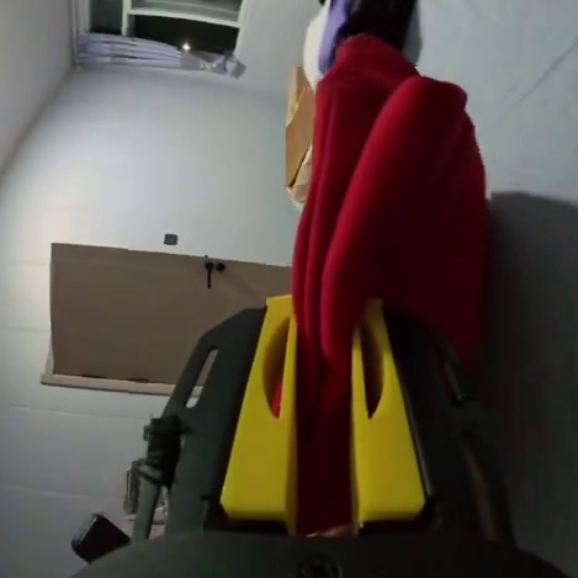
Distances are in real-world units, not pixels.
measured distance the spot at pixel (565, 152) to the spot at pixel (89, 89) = 3.96 m.
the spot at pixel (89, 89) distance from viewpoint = 2.85 m.
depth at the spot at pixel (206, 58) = 3.03 m.
